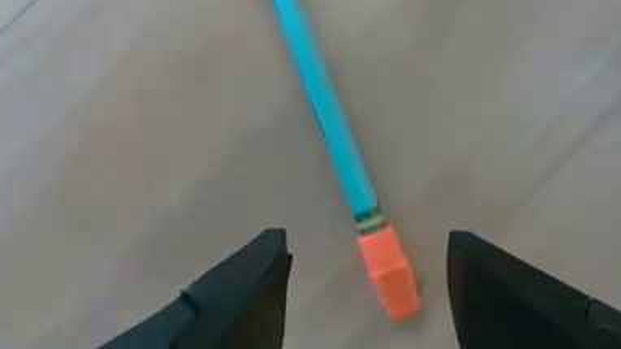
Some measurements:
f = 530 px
[request] Depth reading at the spot at (553, 252)?
[reply] 13.9 cm.
[request] how much farther is the spot at (342, 86) compared to the spot at (260, 302)
[reply] 6.8 cm.
[request] The spot at (194, 85) — depth?
[reply] 14.8 cm.
[request] distance from camera to the spot at (415, 189)?
[reply] 14.2 cm.
[request] Compute the depth of the spot at (428, 228) in camera coordinates.
[reply] 14.1 cm.
[request] i need the depth for the spot at (280, 106)
[reply] 14.6 cm.
